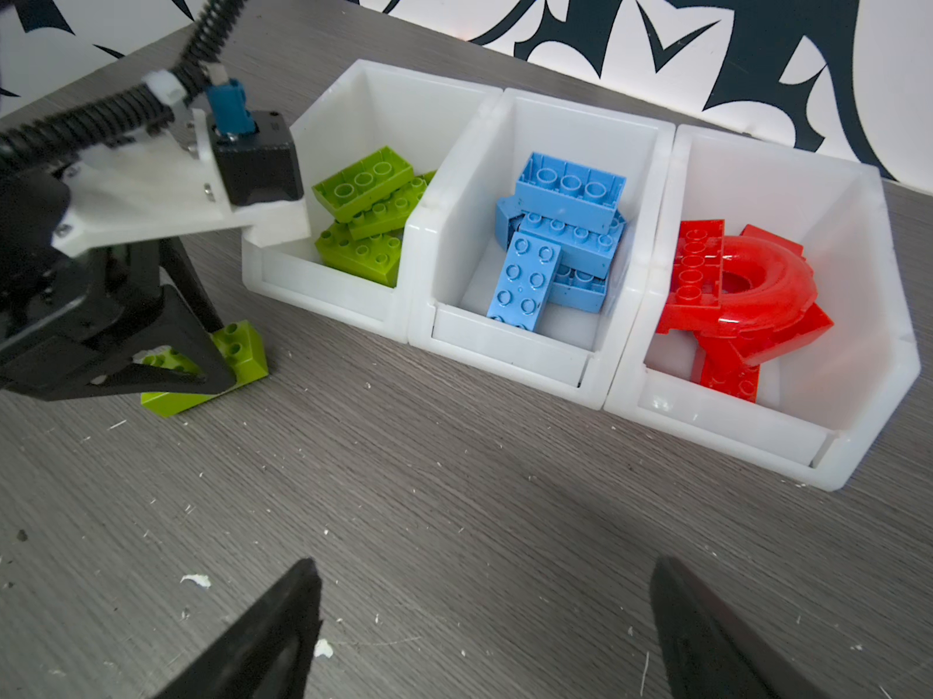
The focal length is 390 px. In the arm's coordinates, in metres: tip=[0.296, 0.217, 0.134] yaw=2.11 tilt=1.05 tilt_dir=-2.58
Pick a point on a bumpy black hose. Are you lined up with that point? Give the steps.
Bumpy black hose: pixel (75, 118)
Where the gripper would land if lowered vertically: (495, 602)
Gap right in the image ≈ -0.133 m
Gap up in the image ≈ 0.123 m
Image right, in the arm's axes = (cos(yaw), sin(yaw)) = (cos(2.11), sin(2.11)) = (-0.513, 0.858)
Image up, in the arm's axes = (-sin(yaw), cos(yaw)) = (-0.858, -0.513)
Move = gap right * image right + gap up * image up = -0.133 * (-0.513, 0.858) + 0.123 * (-0.858, -0.513) = (-0.037, -0.177) m
Goal = tip + move = (0.296, 0.217) + (-0.037, -0.177) = (0.259, 0.040) m
Length of the move = sqrt((-0.037)^2 + (-0.177)^2) = 0.181 m
Lined up (within 0.02 m)? 0.181 >= 0.02, so no
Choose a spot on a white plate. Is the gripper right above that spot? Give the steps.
White plate: pixel (148, 194)
Where the gripper would land if lowered vertically: (495, 602)
Gap right in the image ≈ -0.133 m
Gap up in the image ≈ 0.126 m
Image right, in the arm's axes = (cos(yaw), sin(yaw)) = (cos(2.11), sin(2.11)) = (-0.513, 0.858)
Image up, in the arm's axes = (-sin(yaw), cos(yaw)) = (-0.858, -0.513)
Move = gap right * image right + gap up * image up = -0.133 * (-0.513, 0.858) + 0.126 * (-0.858, -0.513) = (-0.040, -0.179) m
Goal = tip + move = (0.296, 0.217) + (-0.040, -0.179) = (0.256, 0.038) m
Length of the move = sqrt((-0.040)^2 + (-0.179)^2) = 0.183 m
Lined up (within 0.02 m)? 0.183 >= 0.02, so no
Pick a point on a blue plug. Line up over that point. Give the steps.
Blue plug: pixel (227, 104)
Where the gripper would land if lowered vertically: (495, 602)
Gap right in the image ≈ -0.098 m
Gap up in the image ≈ 0.151 m
Image right, in the arm's axes = (cos(yaw), sin(yaw)) = (cos(2.11), sin(2.11)) = (-0.513, 0.858)
Image up, in the arm's axes = (-sin(yaw), cos(yaw)) = (-0.858, -0.513)
Move = gap right * image right + gap up * image up = -0.098 * (-0.513, 0.858) + 0.151 * (-0.858, -0.513) = (-0.079, -0.162) m
Goal = tip + move = (0.296, 0.217) + (-0.079, -0.162) = (0.217, 0.055) m
Length of the move = sqrt((-0.079)^2 + (-0.162)^2) = 0.180 m
Lined up before the move (within 0.02 m)? 0.180 >= 0.02, so no
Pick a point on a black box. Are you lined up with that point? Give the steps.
Black box: pixel (254, 164)
Where the gripper would land if lowered vertically: (495, 602)
Gap right in the image ≈ -0.094 m
Gap up in the image ≈ 0.140 m
Image right, in the arm's axes = (cos(yaw), sin(yaw)) = (cos(2.11), sin(2.11)) = (-0.513, 0.858)
Image up, in the arm's axes = (-sin(yaw), cos(yaw)) = (-0.858, -0.513)
Move = gap right * image right + gap up * image up = -0.094 * (-0.513, 0.858) + 0.140 * (-0.858, -0.513) = (-0.072, -0.152) m
Goal = tip + move = (0.296, 0.217) + (-0.072, -0.152) = (0.224, 0.065) m
Length of the move = sqrt((-0.072)^2 + (-0.152)^2) = 0.168 m
Lined up (within 0.02 m)? 0.168 >= 0.02, so no
